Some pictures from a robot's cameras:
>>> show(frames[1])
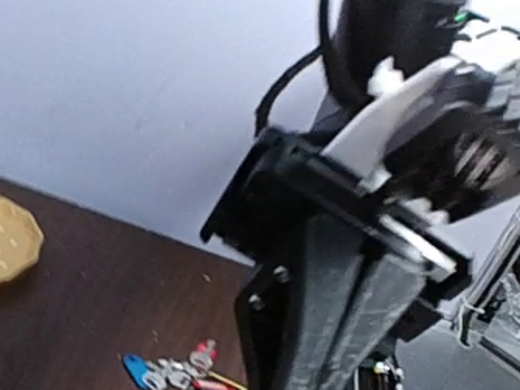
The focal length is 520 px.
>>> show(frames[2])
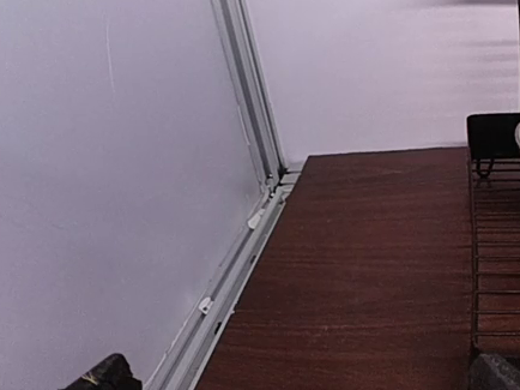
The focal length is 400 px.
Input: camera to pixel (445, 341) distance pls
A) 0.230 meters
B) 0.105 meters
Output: A
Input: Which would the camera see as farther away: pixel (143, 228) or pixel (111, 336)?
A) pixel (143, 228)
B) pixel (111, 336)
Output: A
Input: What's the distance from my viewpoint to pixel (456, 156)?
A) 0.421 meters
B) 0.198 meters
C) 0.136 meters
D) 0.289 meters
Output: A
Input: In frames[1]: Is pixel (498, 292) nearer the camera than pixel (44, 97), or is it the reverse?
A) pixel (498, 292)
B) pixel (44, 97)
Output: B
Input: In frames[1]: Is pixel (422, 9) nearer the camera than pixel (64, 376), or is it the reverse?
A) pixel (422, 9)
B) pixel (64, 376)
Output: A
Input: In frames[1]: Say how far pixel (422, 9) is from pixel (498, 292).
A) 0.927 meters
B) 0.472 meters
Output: A
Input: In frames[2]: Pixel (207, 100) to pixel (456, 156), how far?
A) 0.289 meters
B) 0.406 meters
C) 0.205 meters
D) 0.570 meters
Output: A
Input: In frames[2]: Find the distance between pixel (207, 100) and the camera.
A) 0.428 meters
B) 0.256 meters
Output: A
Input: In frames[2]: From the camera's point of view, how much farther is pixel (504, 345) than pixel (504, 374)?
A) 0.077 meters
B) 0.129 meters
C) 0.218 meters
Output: B
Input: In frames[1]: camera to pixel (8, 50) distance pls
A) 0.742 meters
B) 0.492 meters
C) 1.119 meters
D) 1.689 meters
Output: A
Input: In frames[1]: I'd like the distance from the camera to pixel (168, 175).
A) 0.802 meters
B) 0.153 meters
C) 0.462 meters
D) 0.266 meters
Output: A
